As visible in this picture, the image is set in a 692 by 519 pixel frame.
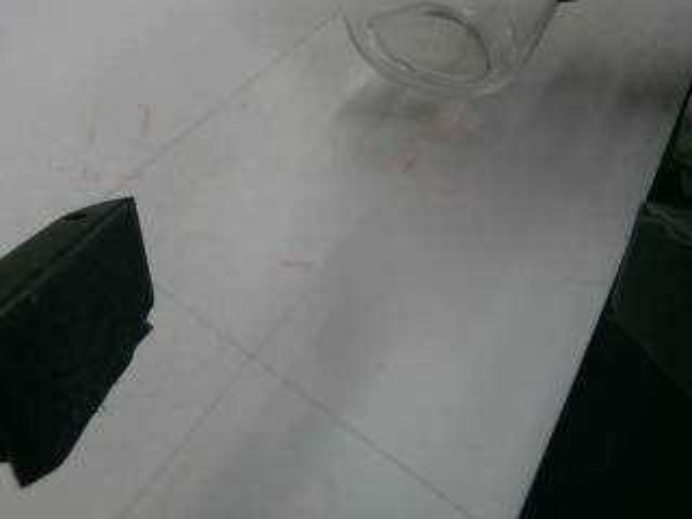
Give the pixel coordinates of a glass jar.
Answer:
[437,44]

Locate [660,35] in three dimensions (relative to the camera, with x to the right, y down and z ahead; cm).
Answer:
(21.6, -15.4, 31.5)

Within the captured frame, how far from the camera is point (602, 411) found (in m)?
0.178

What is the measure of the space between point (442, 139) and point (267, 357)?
14.1 centimetres

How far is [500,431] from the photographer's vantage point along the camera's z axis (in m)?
0.171

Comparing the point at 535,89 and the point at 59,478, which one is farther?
the point at 535,89

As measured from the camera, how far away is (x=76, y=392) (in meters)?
0.067

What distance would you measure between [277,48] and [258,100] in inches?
1.58

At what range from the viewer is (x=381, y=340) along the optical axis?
18.3 centimetres

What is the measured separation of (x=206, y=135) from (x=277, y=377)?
11.9 cm

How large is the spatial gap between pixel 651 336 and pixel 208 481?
0.440 feet

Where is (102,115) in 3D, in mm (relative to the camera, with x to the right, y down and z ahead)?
(-112, -66, 217)

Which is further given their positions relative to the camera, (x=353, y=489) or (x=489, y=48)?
(x=489, y=48)

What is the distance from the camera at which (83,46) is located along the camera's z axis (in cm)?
23.5

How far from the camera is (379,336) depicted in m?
0.183

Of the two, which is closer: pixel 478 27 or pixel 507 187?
pixel 507 187

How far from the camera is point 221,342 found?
174 mm

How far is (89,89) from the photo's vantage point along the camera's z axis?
223mm
